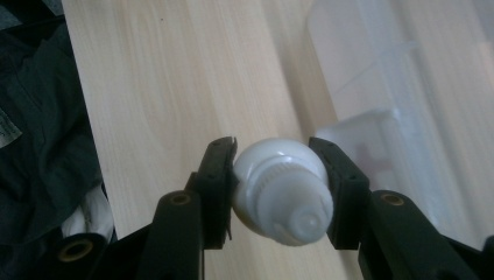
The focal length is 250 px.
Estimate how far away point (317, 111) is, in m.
0.228
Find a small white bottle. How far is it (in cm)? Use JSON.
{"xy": [280, 188], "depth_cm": 7.2}
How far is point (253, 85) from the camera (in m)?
0.229
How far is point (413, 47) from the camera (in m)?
0.232
